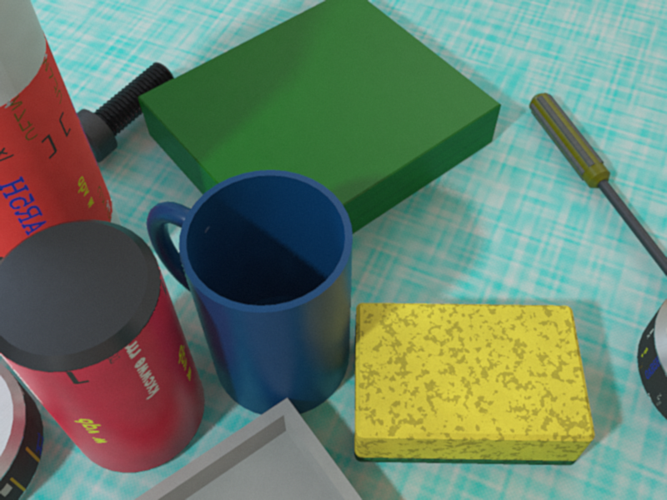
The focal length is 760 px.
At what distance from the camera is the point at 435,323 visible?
1.205 feet

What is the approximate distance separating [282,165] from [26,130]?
0.151m

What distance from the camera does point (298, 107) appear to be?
45.1cm

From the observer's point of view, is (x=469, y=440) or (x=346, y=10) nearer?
(x=469, y=440)

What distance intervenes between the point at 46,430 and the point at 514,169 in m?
0.304

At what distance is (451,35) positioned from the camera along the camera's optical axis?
0.537 m

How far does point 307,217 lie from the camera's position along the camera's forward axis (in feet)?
1.140

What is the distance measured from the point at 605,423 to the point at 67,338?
0.260m

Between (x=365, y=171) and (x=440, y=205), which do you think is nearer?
(x=365, y=171)

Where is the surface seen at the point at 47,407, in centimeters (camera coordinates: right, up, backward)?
(-11.5, -6.3, -30.5)

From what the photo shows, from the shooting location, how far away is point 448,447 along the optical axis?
346mm

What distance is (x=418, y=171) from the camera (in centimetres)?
44.1

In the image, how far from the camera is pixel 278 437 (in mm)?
370

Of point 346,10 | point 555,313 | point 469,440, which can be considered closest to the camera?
point 469,440

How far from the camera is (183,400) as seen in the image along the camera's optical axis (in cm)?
33.8

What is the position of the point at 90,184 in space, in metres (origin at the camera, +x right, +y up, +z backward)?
(-0.118, 0.032, -0.367)

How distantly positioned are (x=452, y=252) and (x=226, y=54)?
189 mm

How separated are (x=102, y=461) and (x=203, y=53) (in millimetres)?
295

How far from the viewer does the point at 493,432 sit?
1.104ft

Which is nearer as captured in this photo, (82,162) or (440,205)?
(82,162)

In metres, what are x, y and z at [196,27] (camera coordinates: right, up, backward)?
(-0.098, 0.159, -0.543)

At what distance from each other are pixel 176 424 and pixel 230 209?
0.330 ft

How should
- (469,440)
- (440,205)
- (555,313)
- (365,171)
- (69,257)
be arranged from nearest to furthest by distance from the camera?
(69,257), (469,440), (555,313), (365,171), (440,205)
